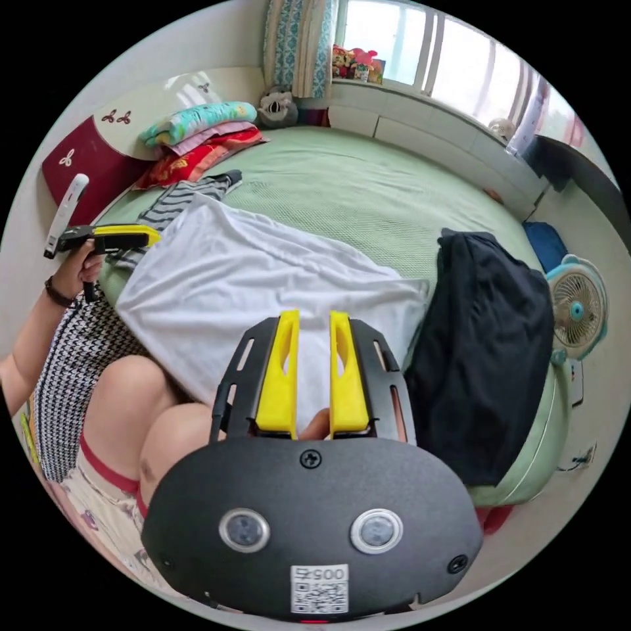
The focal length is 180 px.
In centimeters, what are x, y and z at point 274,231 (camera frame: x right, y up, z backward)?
(-8.4, 17.6, -33.4)

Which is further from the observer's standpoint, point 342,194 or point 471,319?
point 342,194

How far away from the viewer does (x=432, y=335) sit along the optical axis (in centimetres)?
17.8

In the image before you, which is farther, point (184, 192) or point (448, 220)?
point (448, 220)

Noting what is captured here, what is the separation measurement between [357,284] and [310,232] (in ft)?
0.482

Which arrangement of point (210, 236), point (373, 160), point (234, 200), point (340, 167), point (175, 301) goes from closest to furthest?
1. point (175, 301)
2. point (210, 236)
3. point (234, 200)
4. point (340, 167)
5. point (373, 160)

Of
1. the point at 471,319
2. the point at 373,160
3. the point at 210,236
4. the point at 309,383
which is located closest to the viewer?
the point at 471,319

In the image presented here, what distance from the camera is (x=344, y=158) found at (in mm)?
562

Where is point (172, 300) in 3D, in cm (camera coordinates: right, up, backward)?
(-26.1, 3.5, -27.2)

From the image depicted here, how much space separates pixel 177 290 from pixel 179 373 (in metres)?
0.151

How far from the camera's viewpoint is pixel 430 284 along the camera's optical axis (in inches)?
11.84

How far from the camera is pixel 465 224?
429mm

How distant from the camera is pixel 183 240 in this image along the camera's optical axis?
302mm

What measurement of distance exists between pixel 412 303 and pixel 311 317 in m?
0.168

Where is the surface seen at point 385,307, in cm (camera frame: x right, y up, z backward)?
(10.4, 2.0, -26.9)

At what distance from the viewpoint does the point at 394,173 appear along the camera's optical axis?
0.542 m

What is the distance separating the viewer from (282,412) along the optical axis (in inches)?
2.49

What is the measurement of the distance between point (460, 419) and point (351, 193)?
51.2cm

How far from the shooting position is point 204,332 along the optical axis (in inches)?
9.83

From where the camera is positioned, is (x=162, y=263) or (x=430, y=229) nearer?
(x=162, y=263)

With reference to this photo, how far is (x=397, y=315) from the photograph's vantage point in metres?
0.268

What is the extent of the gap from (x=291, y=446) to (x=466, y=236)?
0.306 m

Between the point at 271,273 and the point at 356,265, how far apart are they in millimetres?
146
